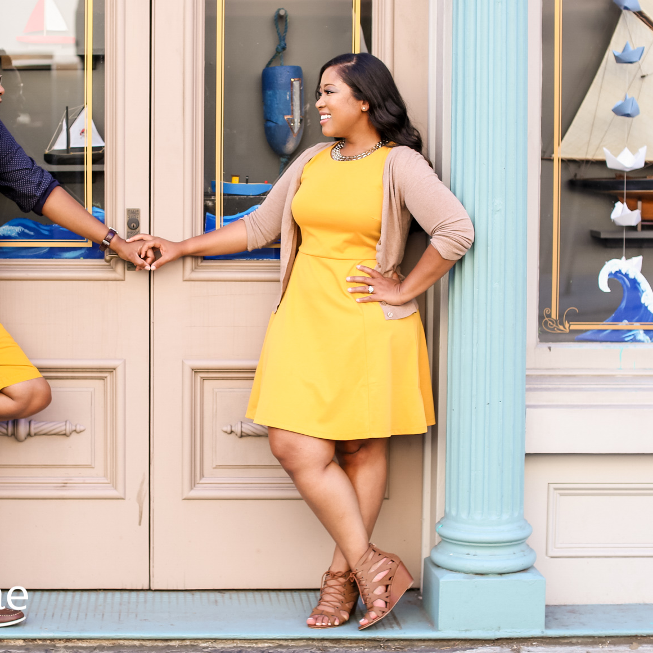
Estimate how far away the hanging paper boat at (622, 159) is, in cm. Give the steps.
Edges: (602, 150), (647, 149)
Actual size ≈ 16.0 cm
Apparent size = sqrt((647 - 602)^2 + (150 - 149)^2) = 45 px
Focal length ≈ 990 px
Distance = focal length * actual size / apparent size = 990 * 16.0 / 45 = 352.0 cm
